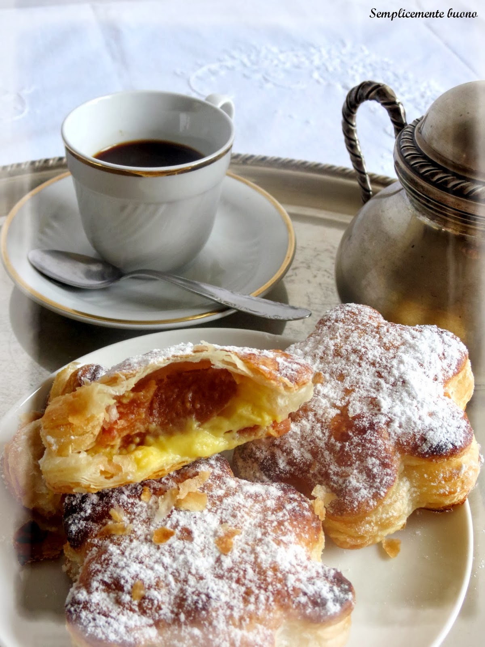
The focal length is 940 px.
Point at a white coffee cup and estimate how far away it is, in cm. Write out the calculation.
Pixel: (149, 193)
Endpoints: (138, 268), (160, 92)
Apparent span = √((160 - 138)² + (268 - 92)²) = 177 px
Actual span ≈ 6.8 cm
Depth = focal length · actual span / apparent span = 940 · 6.8 / 177 = 36.1 cm
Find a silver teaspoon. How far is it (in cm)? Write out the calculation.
Pixel: (110, 274)
Endpoints: (27, 255), (310, 313)
Apparent span = √((310 - 27)² + (313 - 255)²) = 289 px
Actual span ≈ 10.9 cm
Depth = focal length · actual span / apparent span = 940 · 10.9 / 289 = 35.5 cm
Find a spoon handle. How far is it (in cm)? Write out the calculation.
Pixel: (230, 297)
Endpoints: (128, 272), (309, 315)
Apparent span = √((309 - 128)² + (315 - 272)²) = 186 px
Actual span ≈ 6.8 cm
Depth = focal length · actual span / apparent span = 940 · 6.8 / 186 = 34.4 cm
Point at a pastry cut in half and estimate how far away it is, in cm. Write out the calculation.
Pixel: (168, 414)
Endpoints: (40, 461), (312, 369)
Apparent span = √((312 - 40)² + (461 - 369)²) = 287 px
Actual span ≈ 8.4 cm
Depth = focal length · actual span / apparent span = 940 · 8.4 / 287 = 27.5 cm
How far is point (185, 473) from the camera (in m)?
0.28
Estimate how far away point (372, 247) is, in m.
0.34
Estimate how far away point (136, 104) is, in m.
0.38
